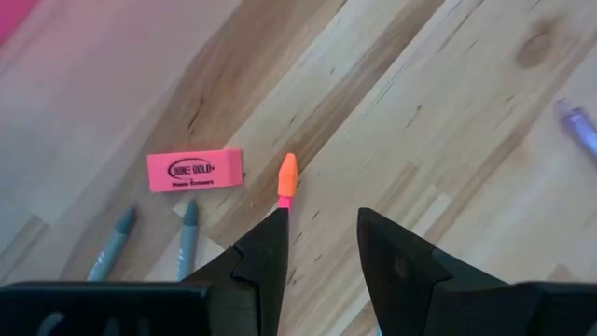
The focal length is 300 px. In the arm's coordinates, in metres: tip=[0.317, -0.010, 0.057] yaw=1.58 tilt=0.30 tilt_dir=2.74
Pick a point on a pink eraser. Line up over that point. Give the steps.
Pink eraser: pixel (189, 171)
Where the gripper would land: (302, 192)
Offset right in the picture ≈ -0.064 m
Offset up in the picture ≈ 0.015 m
Picture right, in the arm's axes = (cos(yaw), sin(yaw)) = (cos(1.58), sin(1.58)) = (-0.009, 1.000)
Picture up, in the arm's axes = (-sin(yaw), cos(yaw)) = (-1.000, -0.009)
Move = offset right × picture right + offset up × picture up = -0.064 × (-0.009, 1.000) + 0.015 × (-1.000, -0.009) = (-0.014, -0.064) m
Goal = tip + move = (0.317, -0.010) + (-0.014, -0.064) = (0.303, -0.074) m
Distance to move = √((-0.014)² + (-0.064)²) = 0.066 m
Lined up before the move (within 0.02 m)? 0.066 ≥ 0.02, so no
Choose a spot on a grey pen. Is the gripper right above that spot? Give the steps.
Grey pen: pixel (110, 252)
Where the gripper would land: (302, 192)
Offset right in the picture ≈ -0.109 m
Offset up in the picture ≈ -0.030 m
Picture right, in the arm's axes = (cos(yaw), sin(yaw)) = (cos(1.58), sin(1.58)) = (-0.009, 1.000)
Picture up, in the arm's axes = (-sin(yaw), cos(yaw)) = (-1.000, -0.009)
Move = offset right × picture right + offset up × picture up = -0.109 × (-0.009, 1.000) + (-0.030) × (-1.000, -0.009) = (0.031, -0.109) m
Goal = tip + move = (0.317, -0.010) + (0.031, -0.109) = (0.348, -0.119) m
Distance to move = √(0.031² + (-0.109)²) = 0.113 m
Lined up (within 0.02 m)? 0.113 ≥ 0.02, so no
